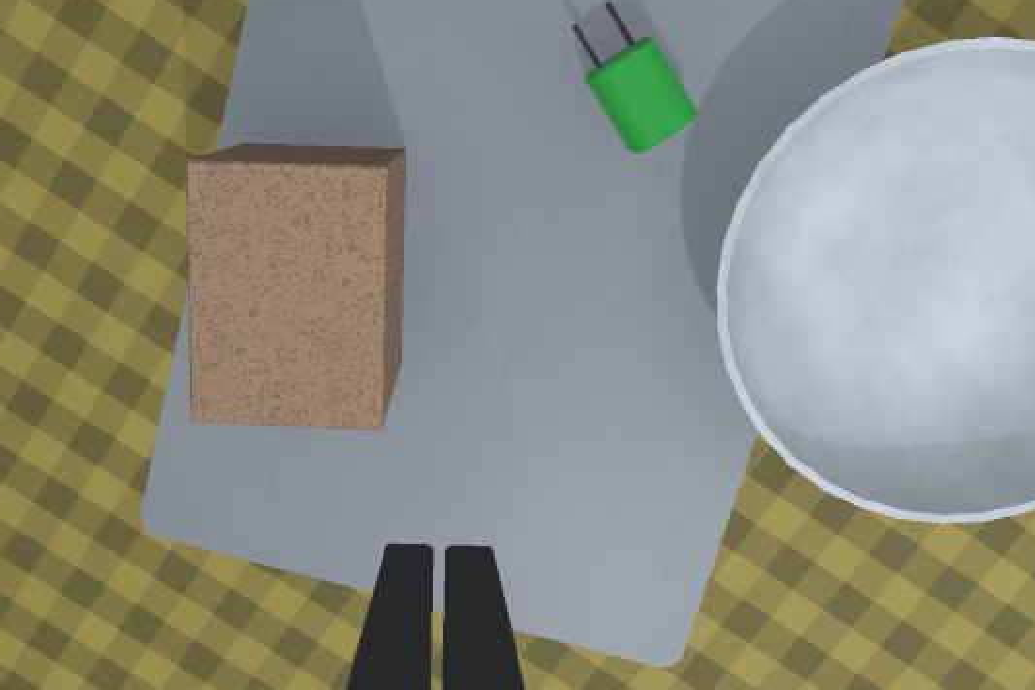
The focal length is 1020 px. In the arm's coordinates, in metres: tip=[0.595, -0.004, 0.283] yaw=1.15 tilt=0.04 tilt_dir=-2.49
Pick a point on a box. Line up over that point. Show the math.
Box: pixel (296, 284)
Where the gripper would land: (473, 232)
Offset right in the picture ≈ -0.050 m
Offset up in the picture ≈ -0.006 m
Picture right, in the arm's axes = (cos(yaw), sin(yaw)) = (cos(1.15), sin(1.15)) = (0.408, 0.913)
Picture up, in the arm's axes = (-sin(yaw), cos(yaw)) = (-0.913, 0.408)
Move = offset right × picture right + offset up × picture up = -0.050 × (0.408, 0.913) + (-0.006) × (-0.913, 0.408) = (-0.015, -0.048) m
New position = tip + move = (0.595, -0.004) + (-0.015, -0.048) = (0.580, -0.052) m
Length of the move = √((-0.015)² + (-0.048)²) = 0.050 m
Lined up to begin with (within 0.02 m)? 0.050 ≥ 0.02, so no
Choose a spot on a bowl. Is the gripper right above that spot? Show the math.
Bowl: pixel (907, 284)
Where the gripper would land: (473, 232)
Offset right in the picture ≈ 0.152 m
Offset up in the picture ≈ -0.013 m
Picture right, in the arm's axes = (cos(yaw), sin(yaw)) = (cos(1.15), sin(1.15)) = (0.408, 0.913)
Picture up, in the arm's axes = (-sin(yaw), cos(yaw)) = (-0.913, 0.408)
Move = offset right × picture right + offset up × picture up = 0.152 × (0.408, 0.913) + (-0.013) × (-0.913, 0.408) = (0.074, 0.133) m
New position = tip + move = (0.595, -0.004) + (0.074, 0.133) = (0.669, 0.129) m
Length of the move = √(0.074² + 0.133²) = 0.152 m
Lined up (within 0.02 m)? 0.152 ≥ 0.02, so no
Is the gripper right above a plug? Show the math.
Plug: pixel (637, 90)
Where the gripper would land: (473, 232)
Offset right in the picture ≈ 0.051 m
Offset up in the picture ≈ 0.052 m
Picture right, in the arm's axes = (cos(yaw), sin(yaw)) = (cos(1.15), sin(1.15)) = (0.408, 0.913)
Picture up, in the arm's axes = (-sin(yaw), cos(yaw)) = (-0.913, 0.408)
Move = offset right × picture right + offset up × picture up = 0.051 × (0.408, 0.913) + 0.052 × (-0.913, 0.408) = (-0.027, 0.068) m
New position = tip + move = (0.595, -0.004) + (-0.027, 0.068) = (0.568, 0.064) m
Length of the move = √((-0.027)² + 0.068²) = 0.073 m
Lined up (within 0.02 m)? 0.073 ≥ 0.02, so no
